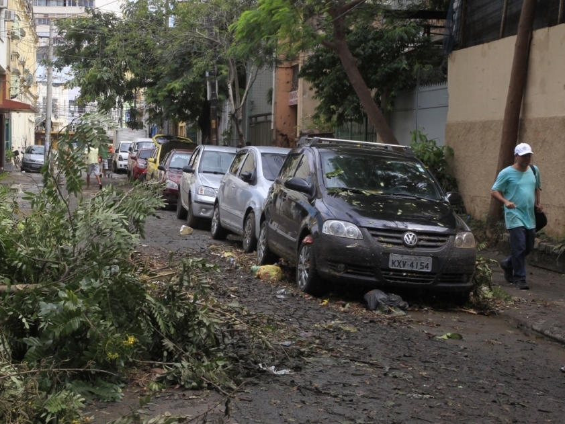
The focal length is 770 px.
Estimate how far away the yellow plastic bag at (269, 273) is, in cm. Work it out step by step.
Edges: (256, 271), (282, 274)
True size ≈ 31.9 cm
Apparent size = √((282 − 256)² + (274 − 271)²) = 26 px
Depth = focal length × true size ÷ apparent size = 770 × 31.9 ÷ 26 = 944.7 cm
